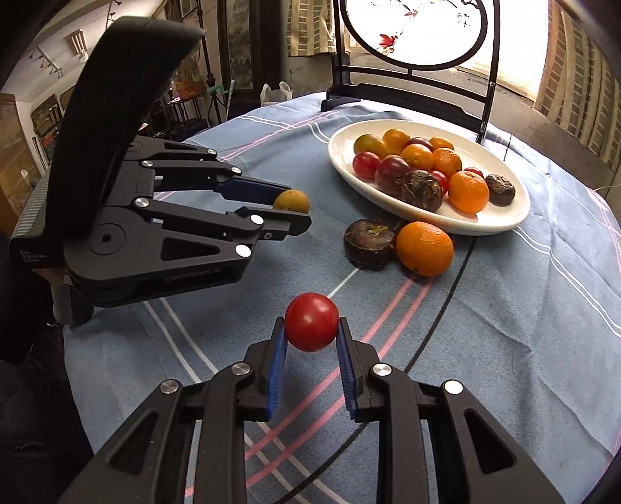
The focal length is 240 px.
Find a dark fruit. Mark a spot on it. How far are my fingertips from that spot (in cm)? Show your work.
Where the fingertips would meet: pixel (313, 330), depth ≈ 12.9 cm
Dark fruit: pixel (369, 240), depth ≈ 17.0 cm
Forward = object depth - fingertip depth = 17.0 - 12.9 = 4.1 cm
Right of the fingertips ≈ 4.1 cm
Down from the fingertips ≈ -5.4 cm
Total distance = √(forward² + right² + down²) = √(4.1² + 4.1² + (-5.4)²) = 7.9 cm
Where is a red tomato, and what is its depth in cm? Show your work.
Location: (311, 317)
Edge pixels: (308, 351), (314, 292)
Span in pixels = √((314 - 308)² + (351 - 292)²) = 59 px
True span ≈ 2.9 cm
Depth = focal length · true span / span in pixels = 240 · 2.9 / 59 = 11.8 cm
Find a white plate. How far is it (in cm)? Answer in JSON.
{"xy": [488, 163], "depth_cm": 25.1}
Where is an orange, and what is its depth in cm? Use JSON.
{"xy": [423, 247], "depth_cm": 15.0}
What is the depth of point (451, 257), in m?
0.149
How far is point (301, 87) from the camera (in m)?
1.267
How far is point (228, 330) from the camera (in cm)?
15.1
